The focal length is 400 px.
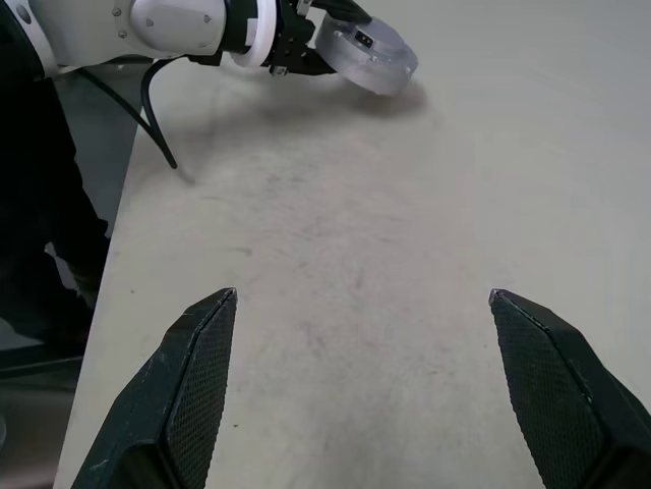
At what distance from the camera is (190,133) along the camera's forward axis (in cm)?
31.7

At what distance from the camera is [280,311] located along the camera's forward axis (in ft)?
0.709

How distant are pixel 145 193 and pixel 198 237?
0.060m

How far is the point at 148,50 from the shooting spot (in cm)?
24.7

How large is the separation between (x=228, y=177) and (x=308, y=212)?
0.219 ft

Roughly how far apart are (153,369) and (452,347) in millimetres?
165

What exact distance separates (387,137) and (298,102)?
8.6 centimetres

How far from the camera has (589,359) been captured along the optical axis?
0.074m

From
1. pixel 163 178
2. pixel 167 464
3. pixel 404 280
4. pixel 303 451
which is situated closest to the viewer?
pixel 167 464

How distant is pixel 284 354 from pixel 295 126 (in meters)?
0.196

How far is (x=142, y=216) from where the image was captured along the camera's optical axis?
0.261 metres

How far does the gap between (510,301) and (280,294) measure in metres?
0.143

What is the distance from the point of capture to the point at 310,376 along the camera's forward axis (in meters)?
0.197

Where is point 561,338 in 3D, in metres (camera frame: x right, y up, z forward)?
(0.046, -0.019, 0.078)

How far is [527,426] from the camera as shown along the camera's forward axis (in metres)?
0.087

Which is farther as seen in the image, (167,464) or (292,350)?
(292,350)

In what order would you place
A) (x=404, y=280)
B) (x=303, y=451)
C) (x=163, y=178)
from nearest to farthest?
(x=303, y=451) → (x=404, y=280) → (x=163, y=178)

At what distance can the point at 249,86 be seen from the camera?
0.362m

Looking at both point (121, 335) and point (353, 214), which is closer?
point (121, 335)

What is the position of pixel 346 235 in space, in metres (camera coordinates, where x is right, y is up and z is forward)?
(0.014, 0.004, 0.252)

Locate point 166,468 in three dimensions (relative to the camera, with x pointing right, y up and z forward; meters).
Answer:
(-0.025, -0.035, 0.063)

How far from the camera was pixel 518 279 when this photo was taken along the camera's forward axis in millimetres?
230

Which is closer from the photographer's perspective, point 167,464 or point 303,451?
point 167,464
